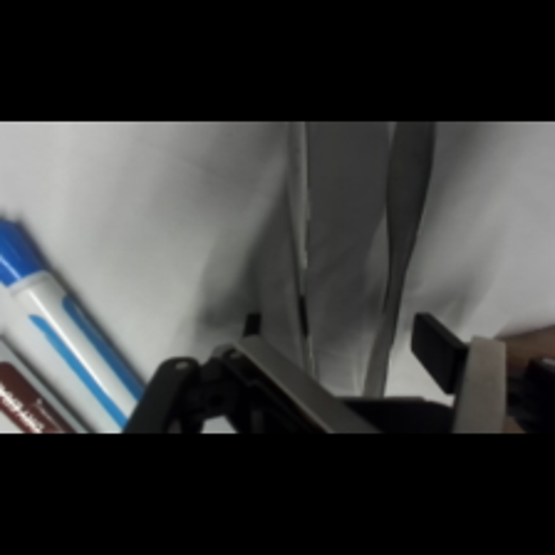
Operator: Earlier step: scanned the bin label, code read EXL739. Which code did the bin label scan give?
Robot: It read EXL739
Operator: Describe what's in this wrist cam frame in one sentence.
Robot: A dark gripper is over a white surface with a blue-and-white marker-like item and part of a brown-and-white item at the left, and two long thin grey objects running down from the top.
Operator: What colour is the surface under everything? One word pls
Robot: White
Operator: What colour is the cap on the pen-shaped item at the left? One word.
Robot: Blue
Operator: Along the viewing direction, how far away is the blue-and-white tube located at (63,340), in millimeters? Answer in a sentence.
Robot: The depth is 136 mm.
